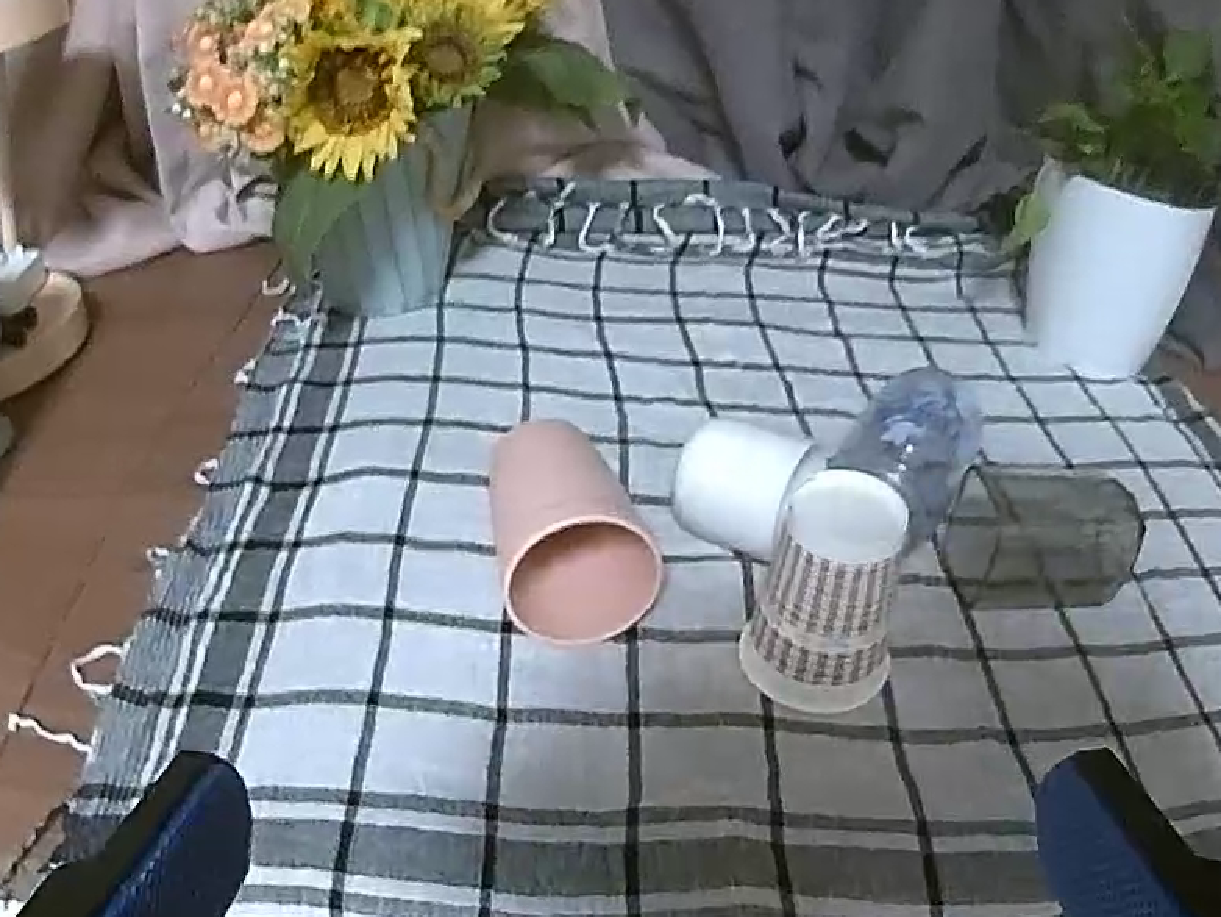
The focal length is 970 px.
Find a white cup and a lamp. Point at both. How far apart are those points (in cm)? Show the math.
White cup: pixel (734, 481), depth ≈ 47.0 cm
Lamp: pixel (8, 177), depth ≈ 65.2 cm
Gap across the image ≈ 63.3 cm
Depth gap = 65.2 − 47.0 = 18.2 cm
Distance = √(gap across the image² + depth gap²) = √(63.3² + 18.2²) = 65.9 cm
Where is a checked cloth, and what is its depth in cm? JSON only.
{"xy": [656, 833], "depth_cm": 36.9}
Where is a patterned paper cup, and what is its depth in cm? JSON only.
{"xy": [823, 591], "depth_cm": 39.0}
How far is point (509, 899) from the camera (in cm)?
34.3
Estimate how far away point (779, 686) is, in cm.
42.3
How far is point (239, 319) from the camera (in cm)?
69.2
